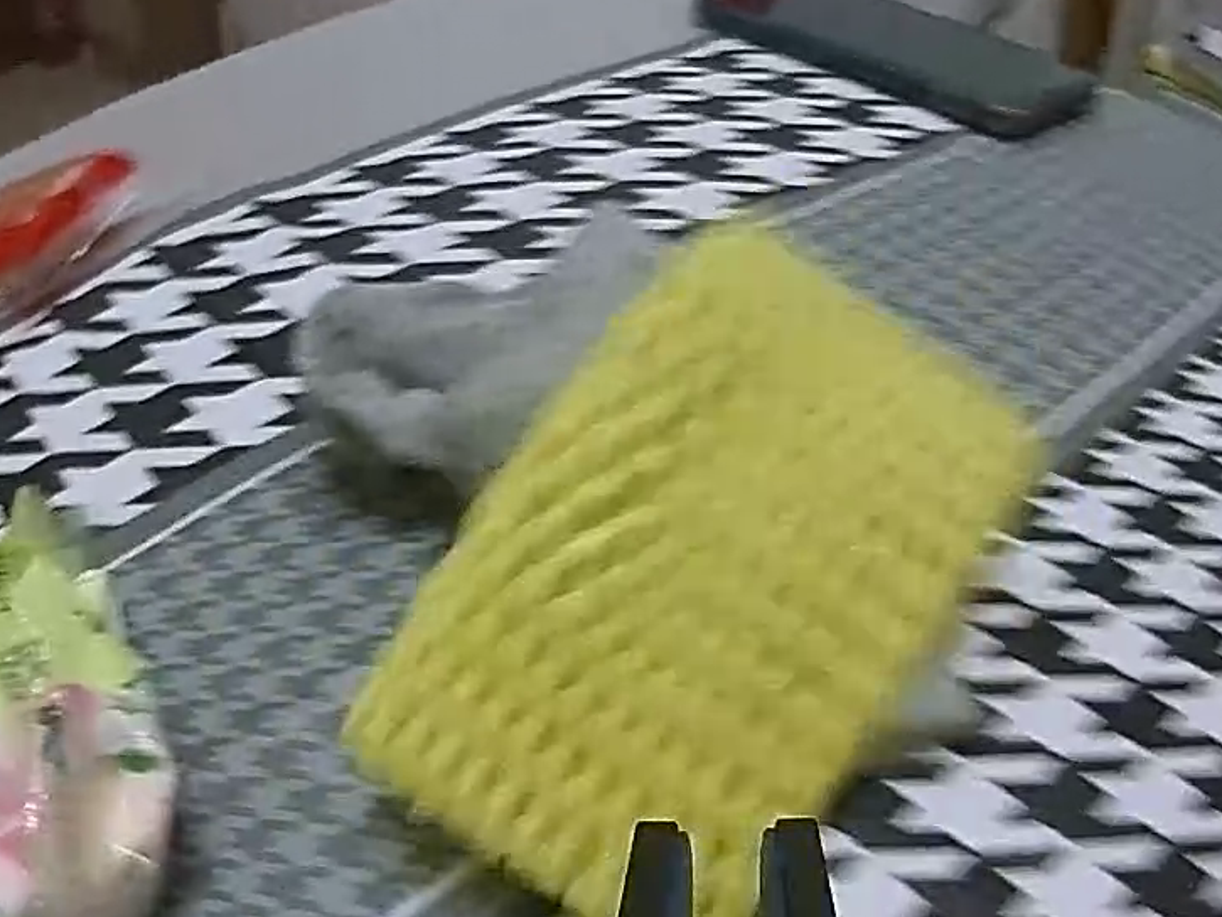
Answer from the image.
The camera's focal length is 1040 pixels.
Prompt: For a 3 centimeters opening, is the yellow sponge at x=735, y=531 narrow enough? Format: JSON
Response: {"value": false}

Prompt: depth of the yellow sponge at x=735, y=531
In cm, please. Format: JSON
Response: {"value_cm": 15.5}

